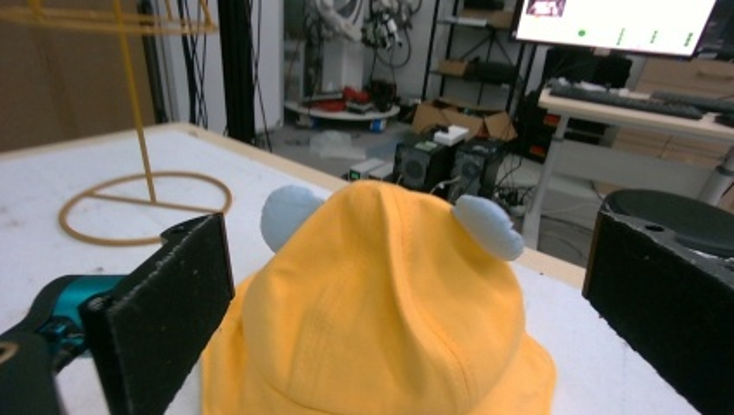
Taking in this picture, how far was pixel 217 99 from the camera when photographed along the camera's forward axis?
1956 millimetres

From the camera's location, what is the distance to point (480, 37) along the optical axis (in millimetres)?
3068

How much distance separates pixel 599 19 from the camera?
1.358 metres

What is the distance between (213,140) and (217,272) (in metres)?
0.619

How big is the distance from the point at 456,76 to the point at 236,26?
2147 millimetres

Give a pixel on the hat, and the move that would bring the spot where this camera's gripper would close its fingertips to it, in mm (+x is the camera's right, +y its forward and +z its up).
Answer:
(373, 319), offset (-6, 79, -51)

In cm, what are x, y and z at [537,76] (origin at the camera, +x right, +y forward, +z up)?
(130.1, 285.4, 99.1)

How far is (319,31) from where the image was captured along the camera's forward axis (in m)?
2.946

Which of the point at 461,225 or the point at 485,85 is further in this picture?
the point at 485,85

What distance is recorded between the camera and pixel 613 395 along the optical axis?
24.2 centimetres

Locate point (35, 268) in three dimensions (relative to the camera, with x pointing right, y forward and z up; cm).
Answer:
(-26.5, 29.8, -5.0)

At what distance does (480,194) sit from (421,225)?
1623 mm

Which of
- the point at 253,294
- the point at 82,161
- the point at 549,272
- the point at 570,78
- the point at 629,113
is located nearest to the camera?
the point at 253,294

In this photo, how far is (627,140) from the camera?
2035 mm

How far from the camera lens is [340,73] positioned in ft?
9.904

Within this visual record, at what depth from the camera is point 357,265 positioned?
8.32 inches

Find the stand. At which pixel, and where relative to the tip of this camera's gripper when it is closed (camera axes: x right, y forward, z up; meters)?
[149,182], offset (-0.235, 0.278, 0.032)

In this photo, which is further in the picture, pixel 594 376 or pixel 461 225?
pixel 594 376

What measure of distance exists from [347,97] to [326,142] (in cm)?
51.1
